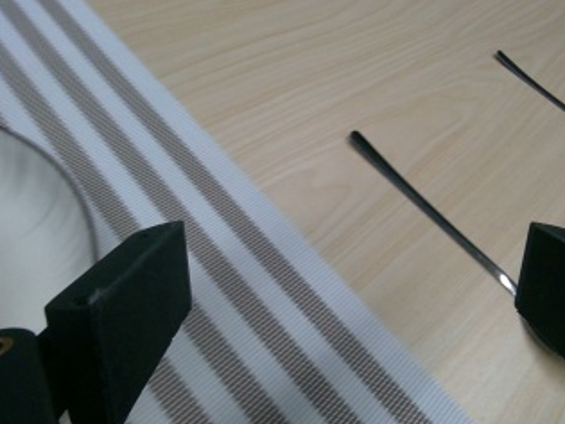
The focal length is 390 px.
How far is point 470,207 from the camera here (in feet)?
0.74

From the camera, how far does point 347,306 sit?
185 millimetres

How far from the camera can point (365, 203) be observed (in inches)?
8.63

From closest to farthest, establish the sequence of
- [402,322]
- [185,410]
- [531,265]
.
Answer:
1. [531,265]
2. [185,410]
3. [402,322]

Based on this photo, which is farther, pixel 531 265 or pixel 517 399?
pixel 517 399

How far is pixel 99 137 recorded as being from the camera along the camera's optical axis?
0.22 meters

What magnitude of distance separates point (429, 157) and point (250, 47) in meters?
0.15

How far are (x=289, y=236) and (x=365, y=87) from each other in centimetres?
13.6

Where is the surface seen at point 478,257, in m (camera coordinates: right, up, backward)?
(0.109, -0.025, -0.207)

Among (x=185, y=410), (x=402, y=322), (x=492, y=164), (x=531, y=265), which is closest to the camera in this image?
(x=531, y=265)

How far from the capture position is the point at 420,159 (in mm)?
243

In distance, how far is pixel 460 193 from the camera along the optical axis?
23.1 cm

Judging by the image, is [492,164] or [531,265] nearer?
[531,265]

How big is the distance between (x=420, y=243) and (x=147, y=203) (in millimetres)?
146

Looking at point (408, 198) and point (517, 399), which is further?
point (408, 198)

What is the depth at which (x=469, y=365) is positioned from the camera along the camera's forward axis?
17.5cm

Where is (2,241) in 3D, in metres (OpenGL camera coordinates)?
(-0.114, -0.012, -0.171)

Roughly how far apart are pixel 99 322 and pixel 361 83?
252 mm

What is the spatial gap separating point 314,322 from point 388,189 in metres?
0.09

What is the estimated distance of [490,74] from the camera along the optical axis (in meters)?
0.30

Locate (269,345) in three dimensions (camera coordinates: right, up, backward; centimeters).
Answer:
(-0.5, -5.9, -17.2)

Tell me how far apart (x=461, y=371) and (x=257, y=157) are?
15.4 centimetres

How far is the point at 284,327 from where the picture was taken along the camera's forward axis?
0.18 metres
